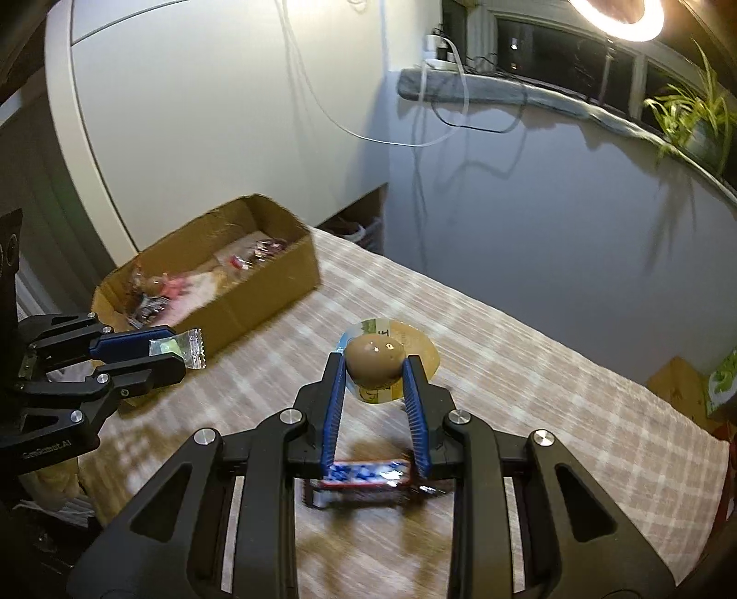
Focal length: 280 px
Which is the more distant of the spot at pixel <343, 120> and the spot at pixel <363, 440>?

The spot at pixel <343, 120>.

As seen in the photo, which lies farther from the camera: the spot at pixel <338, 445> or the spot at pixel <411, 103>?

The spot at pixel <411, 103>.

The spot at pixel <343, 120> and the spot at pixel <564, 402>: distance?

About 61.6 centimetres.

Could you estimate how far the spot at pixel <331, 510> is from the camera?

About 15.0 centimetres.

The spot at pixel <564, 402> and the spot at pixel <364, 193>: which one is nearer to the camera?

The spot at pixel <564, 402>.

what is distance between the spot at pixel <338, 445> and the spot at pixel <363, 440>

About 1.9 centimetres.

